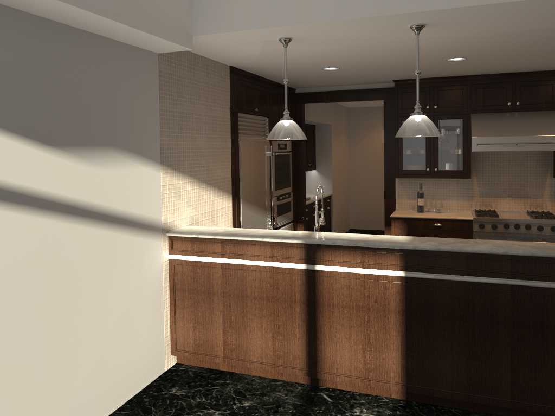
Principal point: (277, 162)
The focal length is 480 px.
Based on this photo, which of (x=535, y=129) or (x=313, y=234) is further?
(x=535, y=129)

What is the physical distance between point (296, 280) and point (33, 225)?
5.80ft

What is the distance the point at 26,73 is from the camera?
2.56 m

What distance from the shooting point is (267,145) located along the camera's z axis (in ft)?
19.2

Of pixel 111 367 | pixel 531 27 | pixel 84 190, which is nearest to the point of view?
pixel 84 190

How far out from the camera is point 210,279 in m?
3.70

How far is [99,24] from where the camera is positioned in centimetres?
282

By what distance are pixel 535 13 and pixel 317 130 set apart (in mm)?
5813

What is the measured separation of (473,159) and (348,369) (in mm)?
3693

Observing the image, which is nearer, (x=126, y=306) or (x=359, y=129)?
(x=126, y=306)

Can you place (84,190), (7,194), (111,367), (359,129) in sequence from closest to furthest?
(7,194) < (84,190) < (111,367) < (359,129)

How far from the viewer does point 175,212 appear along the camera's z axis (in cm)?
391

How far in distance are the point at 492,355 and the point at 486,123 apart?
328cm

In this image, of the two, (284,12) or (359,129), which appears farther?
(359,129)

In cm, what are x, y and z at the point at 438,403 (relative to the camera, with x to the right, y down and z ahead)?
(108, 162, 321)

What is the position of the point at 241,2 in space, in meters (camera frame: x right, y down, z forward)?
(-0.26, -1.15, 3.44)

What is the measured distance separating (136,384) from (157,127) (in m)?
1.88

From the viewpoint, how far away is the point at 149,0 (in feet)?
10.1

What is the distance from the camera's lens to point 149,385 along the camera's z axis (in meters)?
3.54

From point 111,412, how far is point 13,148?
6.18 feet

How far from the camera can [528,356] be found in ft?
9.67

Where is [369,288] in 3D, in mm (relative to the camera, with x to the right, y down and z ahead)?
(632, 860, 3273)

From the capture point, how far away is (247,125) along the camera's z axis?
5.37 metres
